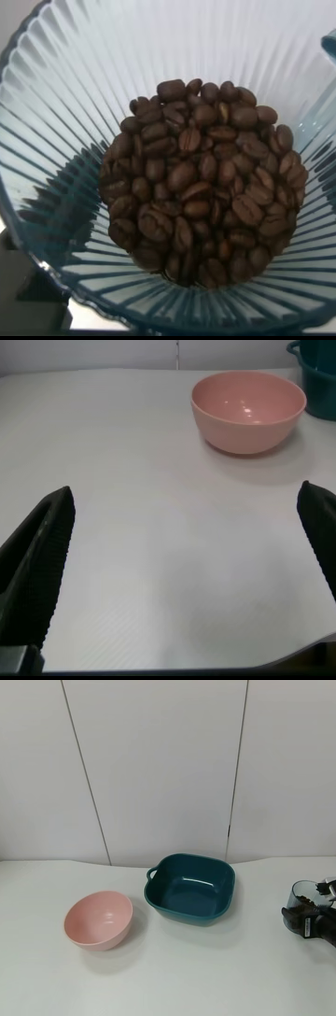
Estimate the camera's range to the point at (11,280). Approximately 7.3 cm
Give the depth of the point at (33,268) relative to the camera. Approximately 7.5 cm
depth check: the point at (0,33) vs the point at (18,319), which is farther The point at (0,33)
Say the depth of the point at (5,268). Approximately 7.5 cm
